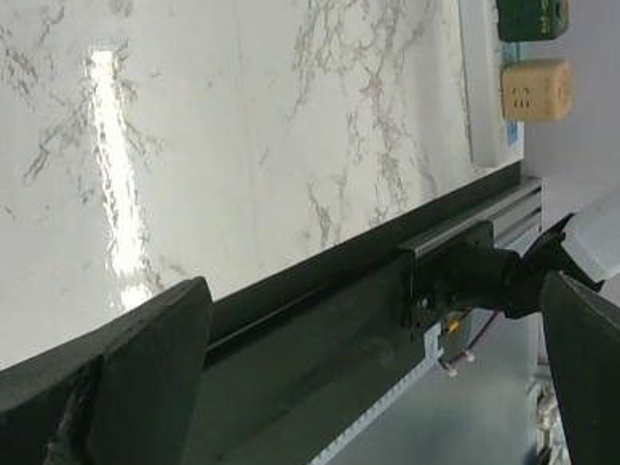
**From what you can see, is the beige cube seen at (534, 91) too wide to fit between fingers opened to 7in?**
no

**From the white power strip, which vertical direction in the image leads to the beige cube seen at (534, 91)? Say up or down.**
down

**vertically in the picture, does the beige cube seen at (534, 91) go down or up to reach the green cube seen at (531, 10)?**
up

